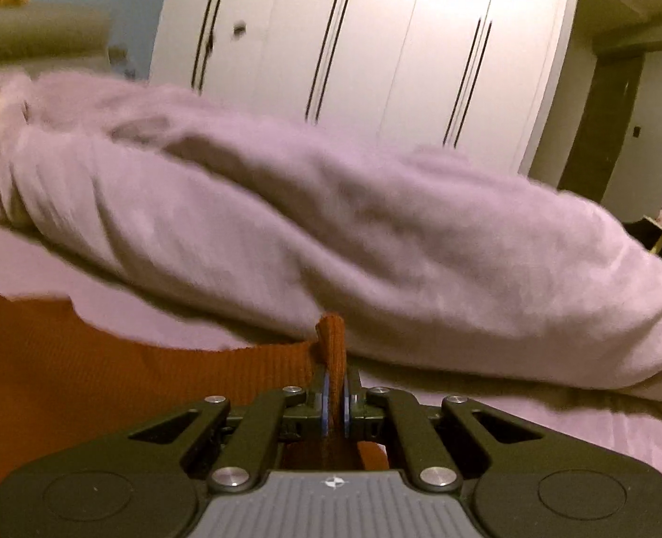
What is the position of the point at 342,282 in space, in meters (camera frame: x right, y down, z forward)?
(0.009, 0.011, 0.285)

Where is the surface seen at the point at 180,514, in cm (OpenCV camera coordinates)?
(-2.4, 3.8, 4.2)

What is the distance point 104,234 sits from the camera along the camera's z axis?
32.4 cm

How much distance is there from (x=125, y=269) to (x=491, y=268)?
34.4 cm

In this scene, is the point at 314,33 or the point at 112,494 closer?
the point at 112,494

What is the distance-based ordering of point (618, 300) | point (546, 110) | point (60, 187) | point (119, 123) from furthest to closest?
1. point (546, 110)
2. point (119, 123)
3. point (60, 187)
4. point (618, 300)

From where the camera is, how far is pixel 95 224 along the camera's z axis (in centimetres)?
32.5

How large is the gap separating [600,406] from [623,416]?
0.131 ft

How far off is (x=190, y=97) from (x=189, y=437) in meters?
0.768

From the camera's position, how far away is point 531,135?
5.408ft

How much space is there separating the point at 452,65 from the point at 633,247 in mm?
1717

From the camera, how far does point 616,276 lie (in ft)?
0.867

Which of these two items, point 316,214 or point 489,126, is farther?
point 489,126

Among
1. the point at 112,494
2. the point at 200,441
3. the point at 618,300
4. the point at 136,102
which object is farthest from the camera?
the point at 136,102

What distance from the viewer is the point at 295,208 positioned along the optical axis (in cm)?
31.9

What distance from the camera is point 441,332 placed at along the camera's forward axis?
271mm

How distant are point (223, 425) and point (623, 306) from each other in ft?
1.159

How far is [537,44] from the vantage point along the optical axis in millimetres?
1405

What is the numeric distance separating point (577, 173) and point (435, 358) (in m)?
2.762

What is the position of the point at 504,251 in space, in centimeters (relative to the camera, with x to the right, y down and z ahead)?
(14.1, -1.6, 26.3)

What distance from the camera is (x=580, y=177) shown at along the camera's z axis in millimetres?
2188

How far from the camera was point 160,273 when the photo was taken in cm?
30.6

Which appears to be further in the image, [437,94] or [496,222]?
[437,94]
